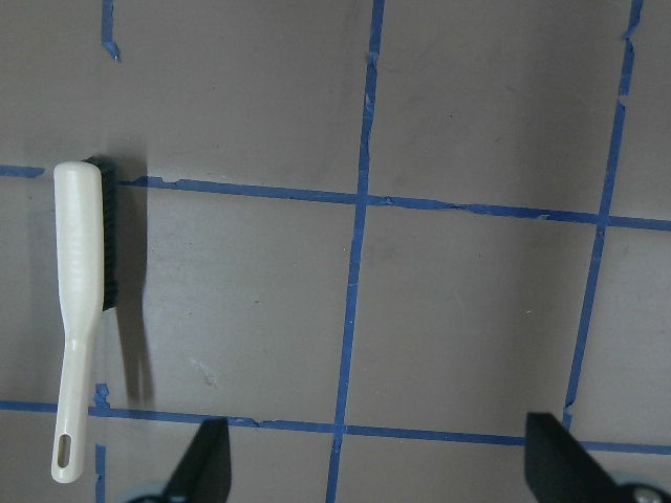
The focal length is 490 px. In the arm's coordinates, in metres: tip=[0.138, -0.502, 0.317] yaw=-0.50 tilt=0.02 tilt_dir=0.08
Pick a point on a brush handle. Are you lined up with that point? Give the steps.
Brush handle: pixel (78, 186)
Where the gripper would land: (344, 277)
Offset right in the image ≈ -0.224 m
Offset up in the image ≈ 0.094 m
Image right, in the arm's axes = (cos(yaw), sin(yaw)) = (cos(-0.50), sin(-0.50)) = (0.878, -0.479)
Image up, in the arm's axes = (-sin(yaw), cos(yaw)) = (0.479, 0.878)
Move = offset right × image right + offset up × image up = -0.224 × (0.878, -0.479) + 0.094 × (0.479, 0.878) = (-0.152, 0.190) m
Goal = tip + move = (0.138, -0.502) + (-0.152, 0.190) = (-0.014, -0.312) m
Length of the move = √((-0.152)² + 0.190²) = 0.243 m
Lined up (within 0.02 m)? 0.243 ≥ 0.02, so no
